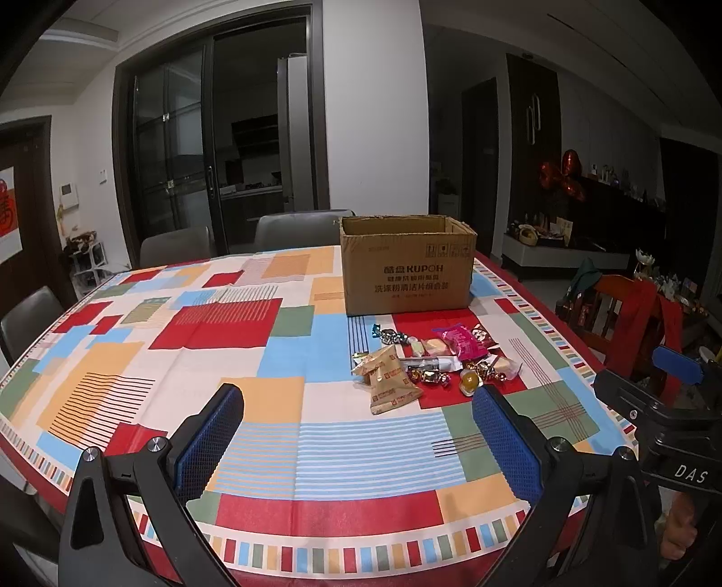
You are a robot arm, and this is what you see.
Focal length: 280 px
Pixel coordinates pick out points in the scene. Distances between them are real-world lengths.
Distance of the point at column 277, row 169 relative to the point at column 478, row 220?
9.0 ft
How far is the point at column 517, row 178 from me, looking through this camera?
7.0 ft
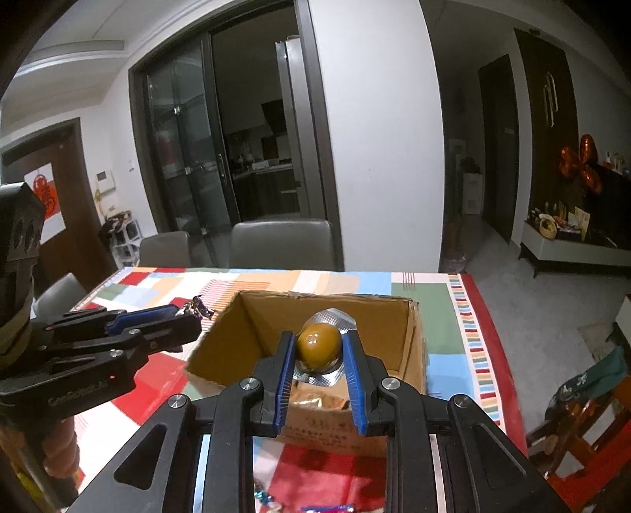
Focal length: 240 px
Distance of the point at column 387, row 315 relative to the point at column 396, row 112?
3.7 ft
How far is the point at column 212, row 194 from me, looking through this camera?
5.2 ft
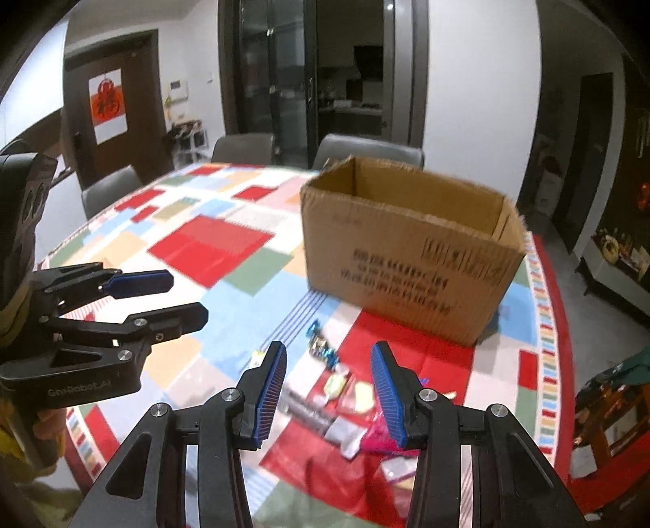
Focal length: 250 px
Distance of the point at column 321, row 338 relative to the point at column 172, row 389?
0.6 ft
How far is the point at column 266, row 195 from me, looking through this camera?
2.0 ft
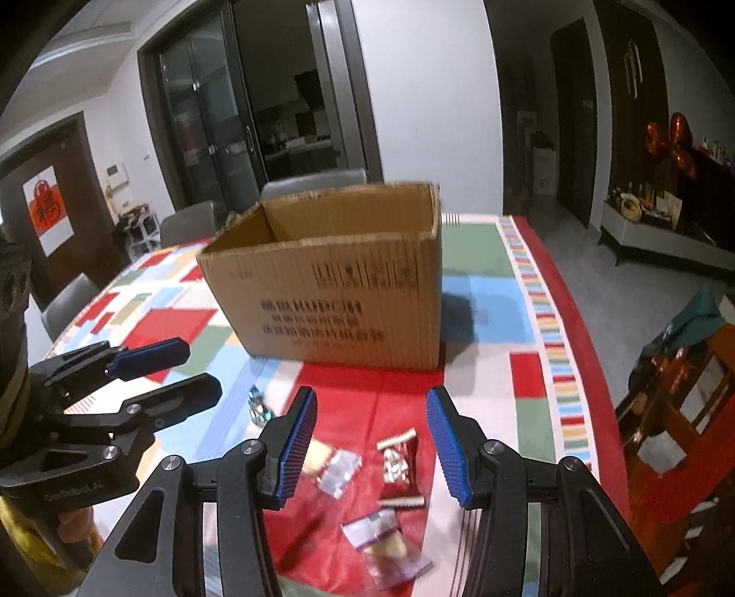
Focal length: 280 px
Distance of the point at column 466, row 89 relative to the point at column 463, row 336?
4.0 ft
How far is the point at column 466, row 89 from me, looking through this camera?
2.9 ft
